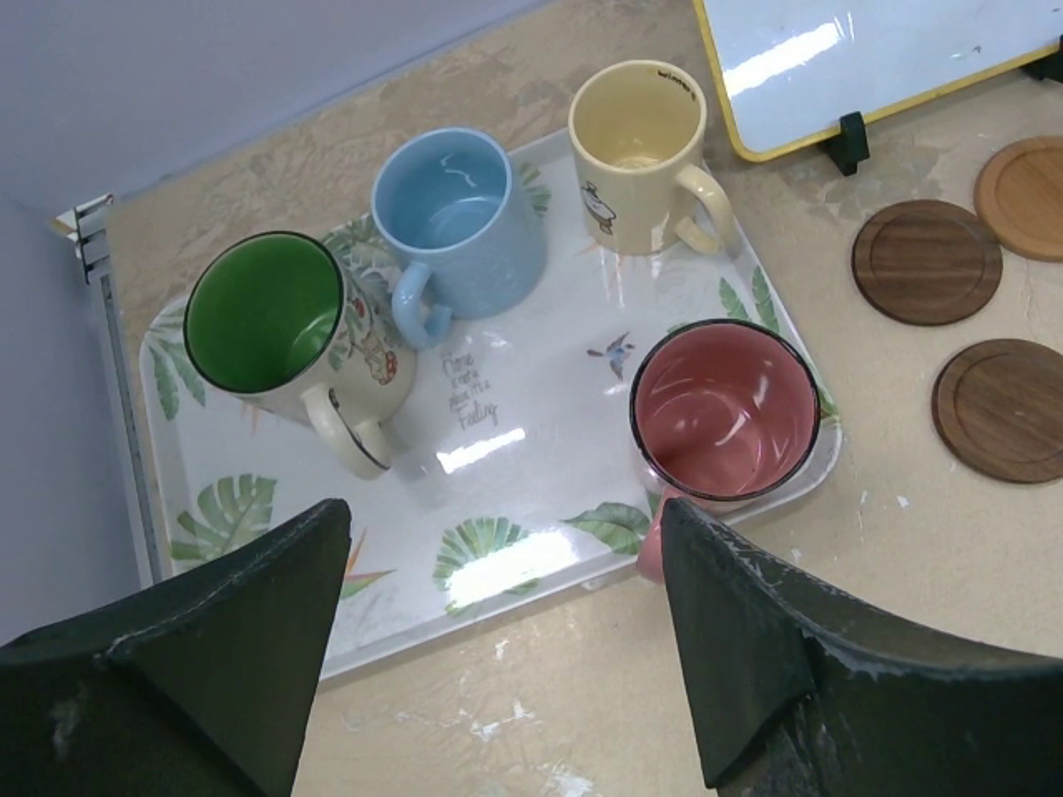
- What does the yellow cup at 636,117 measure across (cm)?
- 8 cm.
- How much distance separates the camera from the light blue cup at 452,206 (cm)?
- 47 cm.
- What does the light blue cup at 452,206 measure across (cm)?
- 9 cm.
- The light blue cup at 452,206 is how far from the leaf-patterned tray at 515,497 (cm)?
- 21 cm.
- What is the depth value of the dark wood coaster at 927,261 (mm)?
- 417 mm.
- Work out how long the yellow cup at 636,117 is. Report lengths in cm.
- 12 cm.
